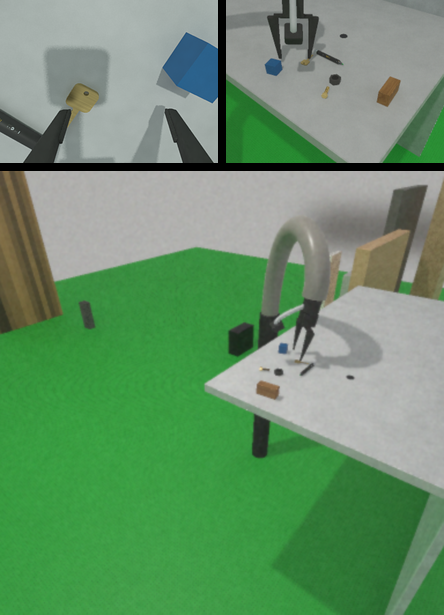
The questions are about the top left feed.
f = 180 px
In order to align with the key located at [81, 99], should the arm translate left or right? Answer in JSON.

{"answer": "left"}

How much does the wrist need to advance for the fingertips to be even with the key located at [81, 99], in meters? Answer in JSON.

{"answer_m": 0.009}

